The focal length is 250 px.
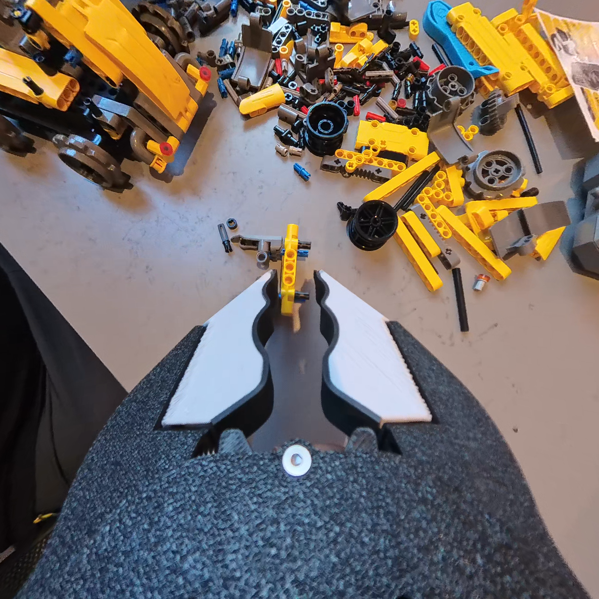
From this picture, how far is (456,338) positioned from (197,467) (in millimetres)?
188

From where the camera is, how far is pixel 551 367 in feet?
0.591

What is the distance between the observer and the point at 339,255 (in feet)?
0.622

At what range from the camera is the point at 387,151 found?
0.645ft

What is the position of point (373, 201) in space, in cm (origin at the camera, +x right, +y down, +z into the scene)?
(5.2, -6.9, 17.6)

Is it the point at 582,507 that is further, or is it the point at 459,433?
the point at 582,507

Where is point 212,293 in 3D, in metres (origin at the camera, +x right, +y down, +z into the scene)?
(-0.063, -0.004, 0.182)

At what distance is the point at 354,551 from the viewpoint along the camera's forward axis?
0.040 m

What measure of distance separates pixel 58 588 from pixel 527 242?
0.830ft

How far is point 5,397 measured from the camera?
0.718ft

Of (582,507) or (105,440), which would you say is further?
(582,507)

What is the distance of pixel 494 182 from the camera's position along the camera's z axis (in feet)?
0.620

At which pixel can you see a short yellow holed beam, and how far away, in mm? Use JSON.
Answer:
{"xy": [289, 269], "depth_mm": 152}

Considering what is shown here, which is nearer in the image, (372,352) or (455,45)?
(372,352)

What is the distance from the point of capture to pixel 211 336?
0.292 ft

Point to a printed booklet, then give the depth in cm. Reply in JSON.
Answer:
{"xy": [577, 65], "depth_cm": 20.8}

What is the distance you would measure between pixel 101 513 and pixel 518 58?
352mm

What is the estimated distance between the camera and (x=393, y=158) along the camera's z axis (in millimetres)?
196

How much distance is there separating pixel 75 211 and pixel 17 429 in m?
0.206
